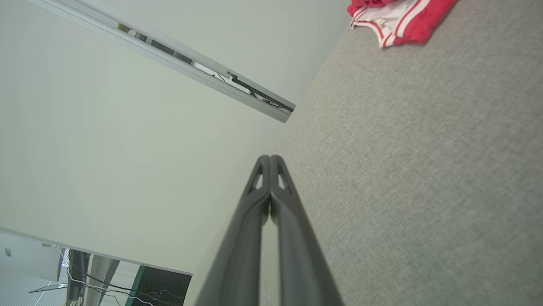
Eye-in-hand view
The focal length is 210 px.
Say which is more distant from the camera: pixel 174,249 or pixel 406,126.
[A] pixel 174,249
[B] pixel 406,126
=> [A] pixel 174,249
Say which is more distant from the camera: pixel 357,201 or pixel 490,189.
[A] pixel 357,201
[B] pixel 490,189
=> [A] pixel 357,201
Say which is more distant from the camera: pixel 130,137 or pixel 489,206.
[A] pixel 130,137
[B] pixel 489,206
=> [A] pixel 130,137
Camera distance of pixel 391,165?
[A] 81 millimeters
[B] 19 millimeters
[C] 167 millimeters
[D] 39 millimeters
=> [C] 167 millimeters
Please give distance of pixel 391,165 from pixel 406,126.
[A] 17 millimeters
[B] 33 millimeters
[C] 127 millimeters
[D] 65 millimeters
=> [B] 33 millimeters
